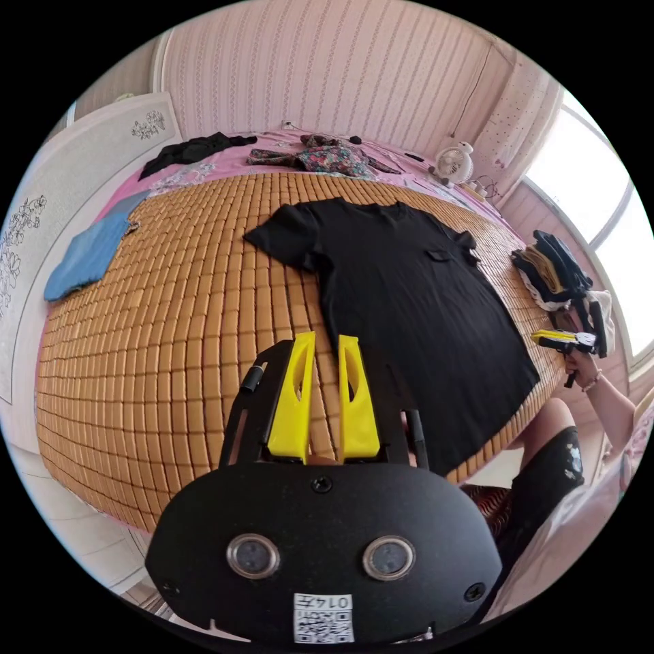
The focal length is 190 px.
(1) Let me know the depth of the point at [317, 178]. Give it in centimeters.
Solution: 50.6 centimeters
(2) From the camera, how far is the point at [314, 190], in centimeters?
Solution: 46.2 centimeters
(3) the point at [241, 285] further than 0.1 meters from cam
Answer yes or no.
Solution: yes
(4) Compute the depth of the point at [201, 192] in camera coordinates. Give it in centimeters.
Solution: 39.8 centimeters
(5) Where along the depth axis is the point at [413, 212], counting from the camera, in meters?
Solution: 0.487 meters
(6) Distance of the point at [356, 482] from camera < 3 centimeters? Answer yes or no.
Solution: no
